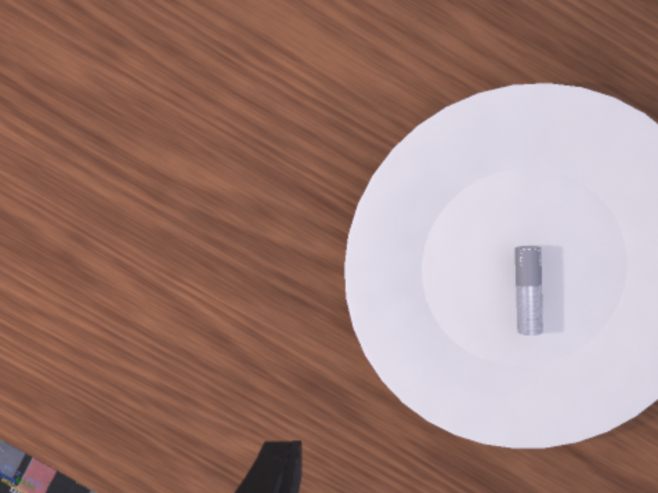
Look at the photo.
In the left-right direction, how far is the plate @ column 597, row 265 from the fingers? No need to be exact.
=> Right 0.11 m
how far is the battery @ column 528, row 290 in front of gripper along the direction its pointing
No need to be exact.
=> 0.19 m
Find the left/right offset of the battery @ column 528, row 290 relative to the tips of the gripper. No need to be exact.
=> Right 0.07 m
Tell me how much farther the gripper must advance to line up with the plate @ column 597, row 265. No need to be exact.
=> 0.20 m
